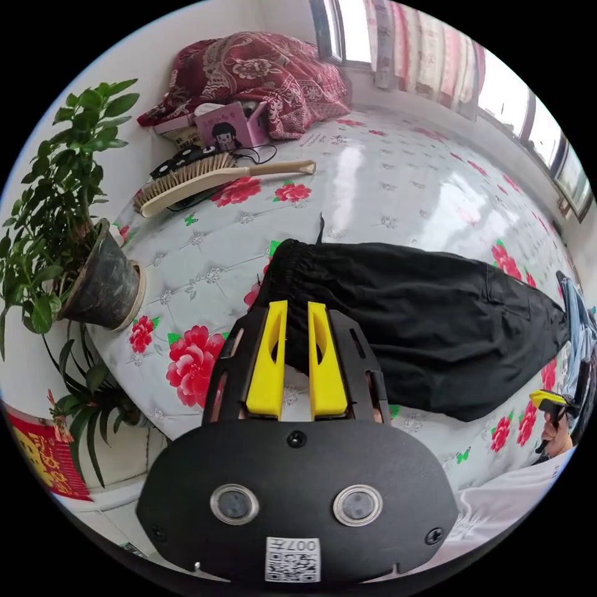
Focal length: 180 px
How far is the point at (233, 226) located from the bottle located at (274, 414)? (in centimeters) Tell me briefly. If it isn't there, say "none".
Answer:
none
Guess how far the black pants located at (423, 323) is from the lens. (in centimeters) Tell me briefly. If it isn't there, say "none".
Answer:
That's 22.0 cm.
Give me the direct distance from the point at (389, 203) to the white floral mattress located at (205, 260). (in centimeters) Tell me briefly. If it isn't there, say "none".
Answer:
~41.7 cm
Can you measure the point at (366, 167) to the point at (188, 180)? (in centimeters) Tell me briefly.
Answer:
They're about 49.7 cm apart.
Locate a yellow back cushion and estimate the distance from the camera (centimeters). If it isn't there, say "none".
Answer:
none
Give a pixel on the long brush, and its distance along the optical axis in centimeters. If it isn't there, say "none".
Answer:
(205, 177), 33.2 cm
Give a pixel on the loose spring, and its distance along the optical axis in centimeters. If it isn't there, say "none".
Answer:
none
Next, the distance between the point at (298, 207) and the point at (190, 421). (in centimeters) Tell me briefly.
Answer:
44.3 cm
